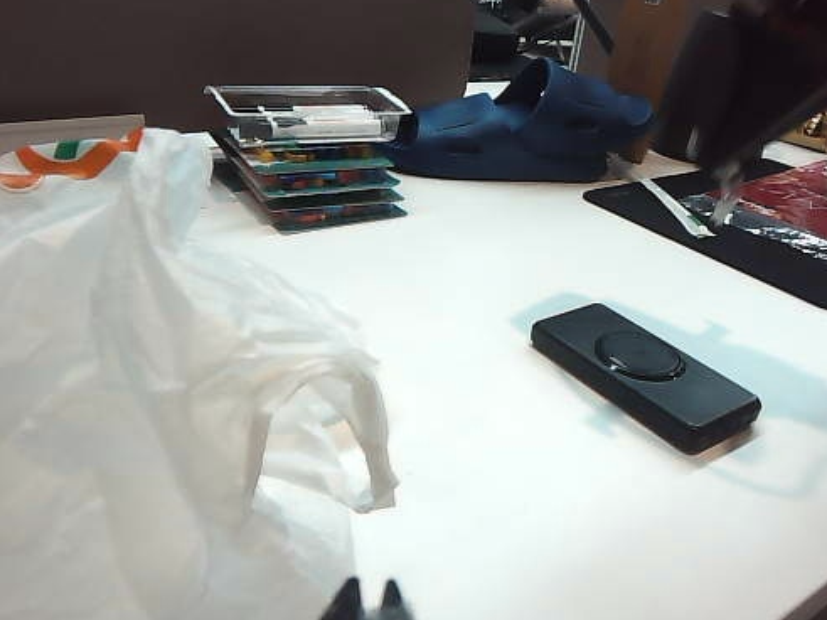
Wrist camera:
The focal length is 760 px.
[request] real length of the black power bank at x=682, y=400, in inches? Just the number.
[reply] 5.6
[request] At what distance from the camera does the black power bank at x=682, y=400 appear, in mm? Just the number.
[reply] 457
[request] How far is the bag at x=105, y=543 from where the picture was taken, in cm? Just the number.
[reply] 25.9
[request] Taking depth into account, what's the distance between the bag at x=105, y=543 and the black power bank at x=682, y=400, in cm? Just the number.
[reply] 32.5
